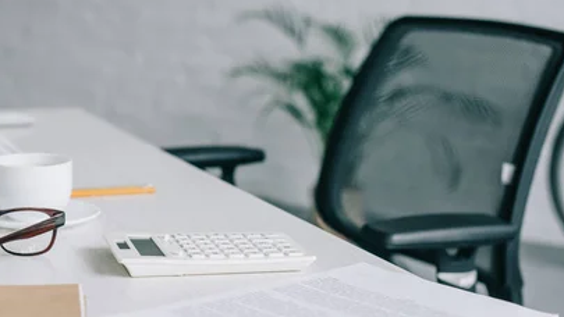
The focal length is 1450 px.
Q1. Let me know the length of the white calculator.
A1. Roughly 0.17 m

